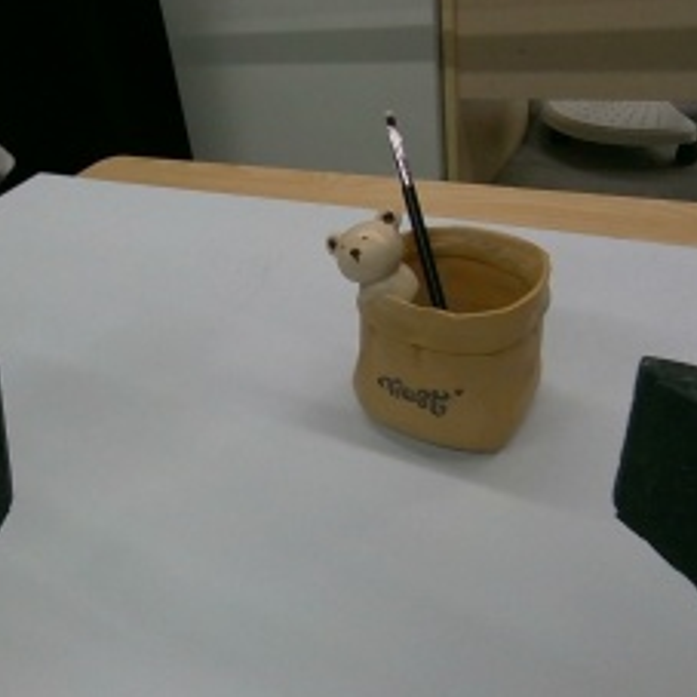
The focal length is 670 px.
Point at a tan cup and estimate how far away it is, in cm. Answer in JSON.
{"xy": [449, 363], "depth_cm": 26.5}
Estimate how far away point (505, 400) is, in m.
0.276
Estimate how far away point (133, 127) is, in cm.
164.9
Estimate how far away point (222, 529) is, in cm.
28.7
